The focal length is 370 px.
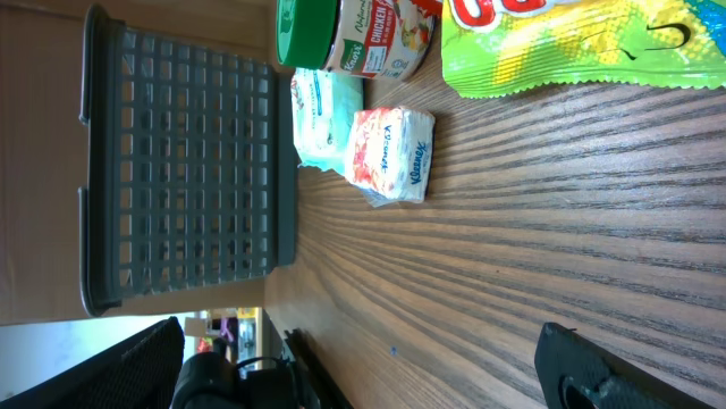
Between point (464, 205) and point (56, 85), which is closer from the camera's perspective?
point (464, 205)

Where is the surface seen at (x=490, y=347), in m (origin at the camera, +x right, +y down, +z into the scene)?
(0.061, 0.067, 0.171)

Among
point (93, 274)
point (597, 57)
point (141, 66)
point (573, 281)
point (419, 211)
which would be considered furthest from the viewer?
point (141, 66)

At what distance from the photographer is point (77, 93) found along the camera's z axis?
821 mm

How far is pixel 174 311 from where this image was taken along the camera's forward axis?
85.0 centimetres

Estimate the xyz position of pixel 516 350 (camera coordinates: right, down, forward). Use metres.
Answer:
(0.067, 0.062, 0.155)

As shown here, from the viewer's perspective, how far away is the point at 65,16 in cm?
81.6

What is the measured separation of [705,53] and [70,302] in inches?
41.87

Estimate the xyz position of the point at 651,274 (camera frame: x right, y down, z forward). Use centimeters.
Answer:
(8.6, 2.1, 10.7)

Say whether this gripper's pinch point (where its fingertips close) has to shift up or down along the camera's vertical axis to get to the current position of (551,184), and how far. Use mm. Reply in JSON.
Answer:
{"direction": "up", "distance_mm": 42}

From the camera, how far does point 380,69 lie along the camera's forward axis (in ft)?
0.735

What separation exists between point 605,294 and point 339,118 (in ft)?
0.766

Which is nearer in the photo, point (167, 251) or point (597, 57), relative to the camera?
point (597, 57)

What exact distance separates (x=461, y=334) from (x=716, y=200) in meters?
0.126

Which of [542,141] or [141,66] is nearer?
[542,141]

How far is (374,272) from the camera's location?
29.6cm

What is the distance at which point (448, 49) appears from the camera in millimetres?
156

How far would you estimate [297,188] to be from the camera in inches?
22.20

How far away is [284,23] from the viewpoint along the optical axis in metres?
0.218

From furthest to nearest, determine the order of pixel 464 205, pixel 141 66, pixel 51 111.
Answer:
pixel 51 111 → pixel 141 66 → pixel 464 205

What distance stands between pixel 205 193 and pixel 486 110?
44.7 cm

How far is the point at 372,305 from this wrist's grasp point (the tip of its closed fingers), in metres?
0.212

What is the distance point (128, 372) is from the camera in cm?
7.3

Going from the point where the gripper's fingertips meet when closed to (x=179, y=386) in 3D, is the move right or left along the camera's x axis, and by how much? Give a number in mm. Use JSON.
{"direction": "left", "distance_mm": 175}

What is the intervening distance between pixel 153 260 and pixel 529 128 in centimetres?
49.6

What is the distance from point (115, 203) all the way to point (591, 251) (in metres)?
0.521

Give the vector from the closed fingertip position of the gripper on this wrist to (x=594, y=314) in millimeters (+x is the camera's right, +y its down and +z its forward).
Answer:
(80, 3, 28)
